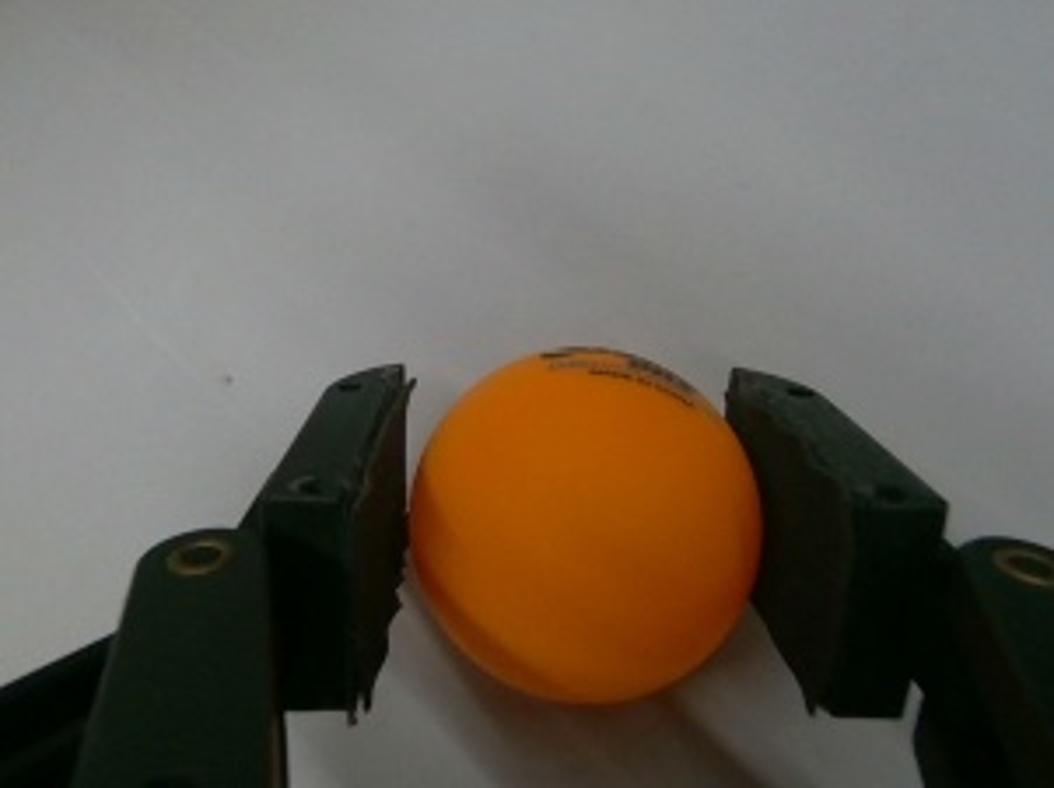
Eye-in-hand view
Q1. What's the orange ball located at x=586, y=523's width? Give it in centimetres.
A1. It's about 3.4 centimetres across.

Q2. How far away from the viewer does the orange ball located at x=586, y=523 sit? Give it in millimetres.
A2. Depth: 70 millimetres.

